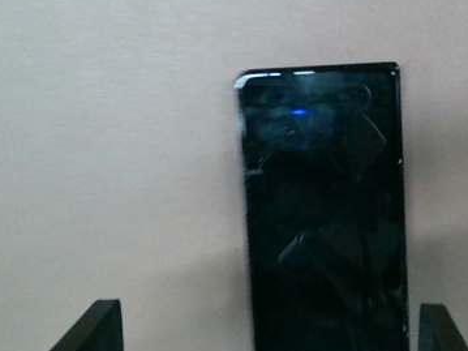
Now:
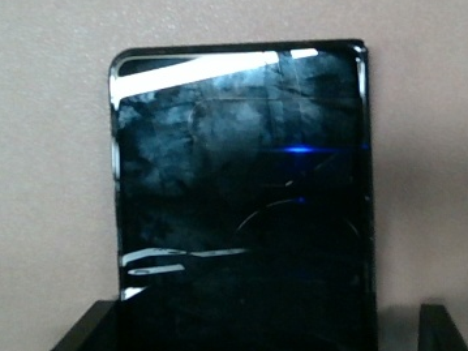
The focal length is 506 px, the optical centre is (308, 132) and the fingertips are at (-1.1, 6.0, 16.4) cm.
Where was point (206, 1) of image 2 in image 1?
[293, 36]
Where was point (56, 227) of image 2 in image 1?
[200, 191]
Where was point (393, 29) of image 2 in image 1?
[414, 53]
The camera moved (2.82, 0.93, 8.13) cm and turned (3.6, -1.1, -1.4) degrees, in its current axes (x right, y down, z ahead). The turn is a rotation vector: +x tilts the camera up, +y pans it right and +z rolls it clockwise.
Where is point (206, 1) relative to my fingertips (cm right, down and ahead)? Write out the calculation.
Same point in image 1: (293, 36)
Lens distortion: small
Without the rotation = (293, 36) rotated by (-3.6, 1.1, 1.4) degrees = (305, 68)
Parallax in x = 305 - 206 = 99 px
Pixels from centre = 305 - 308 = -3 px
Depth = (focal length * move right - pixels from centre * move ahead) / parallax = (506 * 2.82 - (-3) * 8.13) / 99 = (1426.92 - (-24.39)) / 99 = 1451.31 / 99 = 14.7 cm
Right of the camera = (x - centre x) * depth / focal length = (206 - 308) * 14.7 / 506 = -3.0 cm
Down from the camera = (y - centre y) * depth / focal length = (1 - 132) * 14.7 / 506 = -3.8 cm
From the fingertips = (right, down, depth) - fingertips = (-3.0, -3.8, 14.7) - (-1.1, 6.0, 16.4) = (-1.9, -9.8, -1.7) cm
Would closing now pinch that exact spot? no
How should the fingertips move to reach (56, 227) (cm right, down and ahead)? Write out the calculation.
Same point in image 1: (200, 191)
Lens distortion: small
Without the rotation = (200, 191) rotated by (-3.6, 1.1, 1.4) degrees = (207, 221)
Parallax in x = 207 - 56 = 151 px
Pixels from centre = 207 - 308 = -101 px
Depth = (focal length * move right - pixels from centre * move ahead) / parallax = (506 * 2.82 - (-101) * 8.13) / 151 = (1426.92 - (-821.13)) / 151 = 2248.05 / 151 = 14.9 cm
Right of the camera = (x - centre x) * depth / focal length = (56 - 308) * 14.9 / 506 = -7.4 cm
Down from the camera = (y - centre y) * depth / focal length = (227 - 132) * 14.9 / 506 = 2.8 cm
From the fingertips = (right, down, depth) - fingertips = (-7.4, 2.8, 14.9) - (-1.1, 6.0, 16.4) = (-6.3, -3.2, -1.5) cm
Would closing now pinch that exact spot? no
